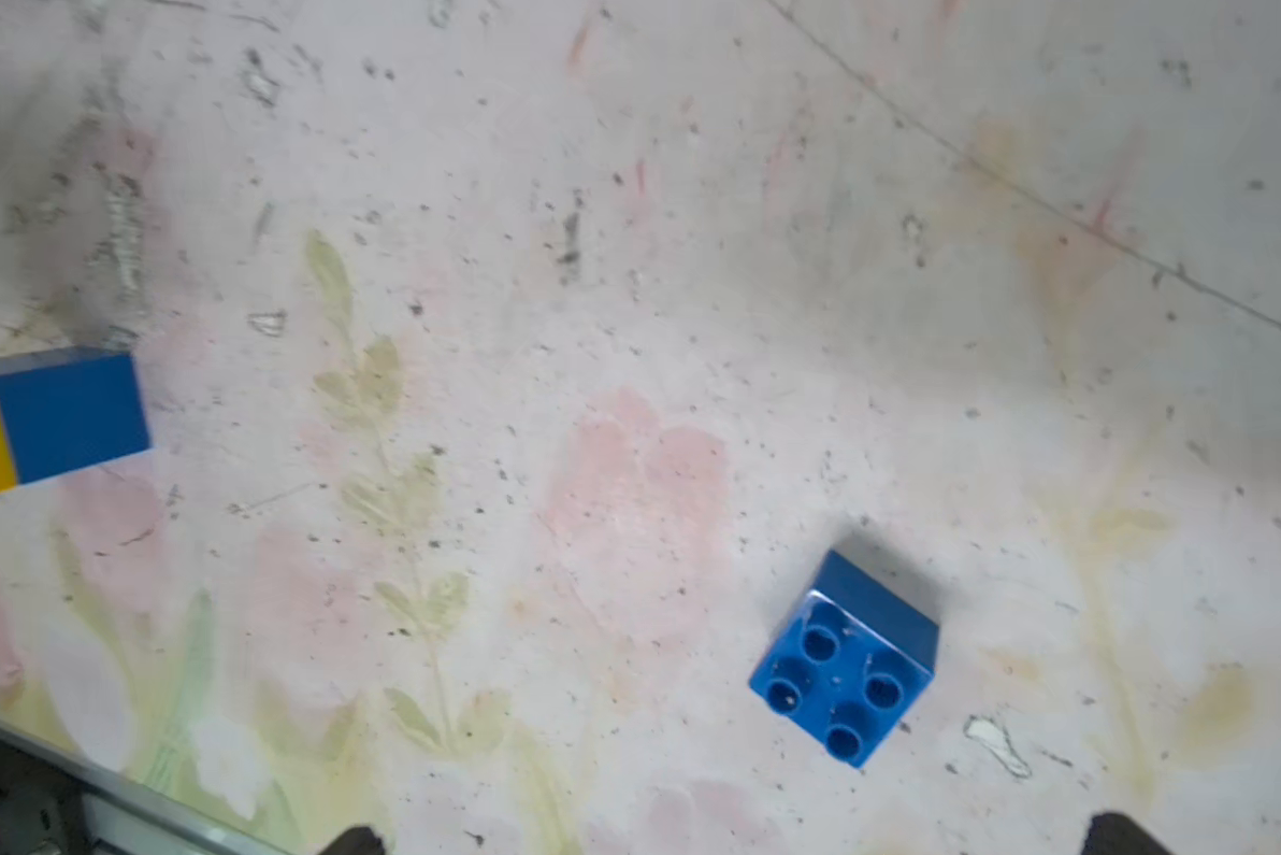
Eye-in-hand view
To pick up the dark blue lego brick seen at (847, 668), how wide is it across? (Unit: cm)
3.1cm.
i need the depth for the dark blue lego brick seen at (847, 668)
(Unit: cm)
16.2cm.
